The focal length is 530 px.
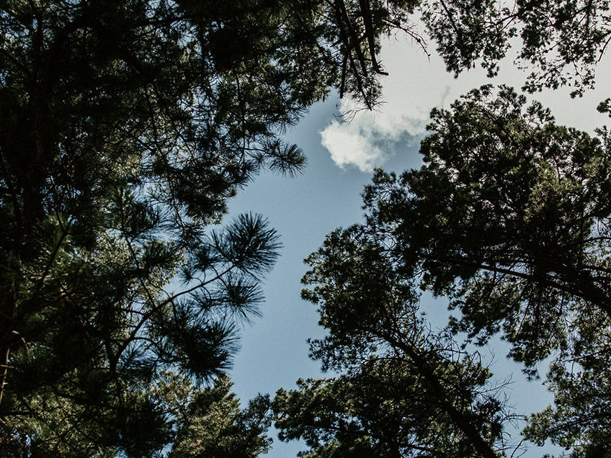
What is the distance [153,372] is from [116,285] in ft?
2.31

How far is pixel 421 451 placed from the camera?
9030mm

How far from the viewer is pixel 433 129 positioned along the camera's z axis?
9.20 m

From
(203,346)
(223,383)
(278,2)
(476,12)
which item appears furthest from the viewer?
(223,383)

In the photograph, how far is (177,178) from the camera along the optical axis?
4746mm

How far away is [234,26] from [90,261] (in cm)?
232

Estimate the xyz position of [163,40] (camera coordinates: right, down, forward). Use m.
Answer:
(-1.27, -1.67, 4.72)

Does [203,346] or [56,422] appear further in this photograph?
[56,422]

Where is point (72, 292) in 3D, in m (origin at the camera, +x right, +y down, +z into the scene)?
(-1.52, 0.42, 3.35)

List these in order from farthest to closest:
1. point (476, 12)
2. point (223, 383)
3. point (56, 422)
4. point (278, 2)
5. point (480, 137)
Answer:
point (223, 383), point (480, 137), point (476, 12), point (56, 422), point (278, 2)

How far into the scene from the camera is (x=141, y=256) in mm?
3595

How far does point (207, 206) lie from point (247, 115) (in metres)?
1.02

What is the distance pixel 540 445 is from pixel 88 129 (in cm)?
796

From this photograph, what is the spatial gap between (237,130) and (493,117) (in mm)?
5300

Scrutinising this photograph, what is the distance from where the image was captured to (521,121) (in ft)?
28.4

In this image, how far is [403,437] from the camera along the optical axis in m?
9.11

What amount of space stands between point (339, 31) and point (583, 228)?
16.1 feet

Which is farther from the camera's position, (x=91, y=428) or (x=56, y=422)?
(x=56, y=422)

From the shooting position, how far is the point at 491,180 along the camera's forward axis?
8.52m

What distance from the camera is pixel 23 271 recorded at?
134 inches

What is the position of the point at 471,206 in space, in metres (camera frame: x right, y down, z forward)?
(2.61, -0.35, 8.45)

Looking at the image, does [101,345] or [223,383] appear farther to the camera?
[223,383]

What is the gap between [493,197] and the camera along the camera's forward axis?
8356 mm
